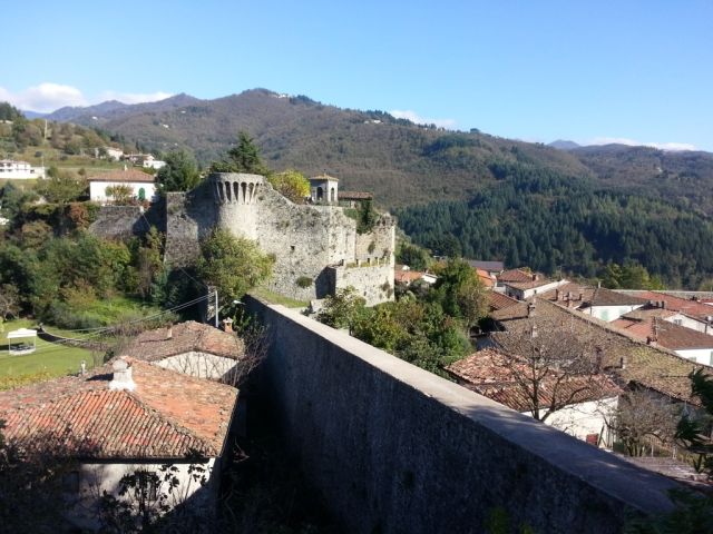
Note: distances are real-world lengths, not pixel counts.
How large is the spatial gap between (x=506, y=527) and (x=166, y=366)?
1089 cm

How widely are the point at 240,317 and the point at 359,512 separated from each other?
1337cm

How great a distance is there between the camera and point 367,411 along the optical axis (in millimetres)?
8266

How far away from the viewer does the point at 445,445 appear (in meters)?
6.22

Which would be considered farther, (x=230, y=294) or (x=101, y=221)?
(x=101, y=221)

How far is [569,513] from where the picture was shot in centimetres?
451

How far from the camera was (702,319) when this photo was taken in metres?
35.3

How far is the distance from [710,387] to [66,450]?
24.2 ft

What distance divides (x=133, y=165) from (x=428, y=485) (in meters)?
66.9

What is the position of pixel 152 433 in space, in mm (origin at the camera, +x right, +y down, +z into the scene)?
(-3082, 2511, 8930)

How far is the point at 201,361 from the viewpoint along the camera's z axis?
1453 cm

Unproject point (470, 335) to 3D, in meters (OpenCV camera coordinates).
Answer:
(4.84, 2.90, 25.09)

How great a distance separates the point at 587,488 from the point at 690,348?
83.4ft

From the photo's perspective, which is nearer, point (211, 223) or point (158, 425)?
point (158, 425)

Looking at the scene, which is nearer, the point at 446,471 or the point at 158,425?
the point at 446,471

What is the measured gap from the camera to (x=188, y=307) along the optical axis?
2520 centimetres

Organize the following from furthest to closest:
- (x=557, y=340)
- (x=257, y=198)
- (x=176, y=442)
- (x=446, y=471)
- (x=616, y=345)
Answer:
(x=257, y=198) → (x=616, y=345) → (x=557, y=340) → (x=176, y=442) → (x=446, y=471)

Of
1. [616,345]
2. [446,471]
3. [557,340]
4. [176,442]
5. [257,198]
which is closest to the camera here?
[446,471]

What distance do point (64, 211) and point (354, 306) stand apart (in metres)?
17.5

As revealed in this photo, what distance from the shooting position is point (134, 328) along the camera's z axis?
2289 cm

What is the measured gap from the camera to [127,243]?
92.3ft

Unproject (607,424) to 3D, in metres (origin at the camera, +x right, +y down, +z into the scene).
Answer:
(4.99, 3.13, 11.77)

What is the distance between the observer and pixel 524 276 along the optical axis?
55344mm
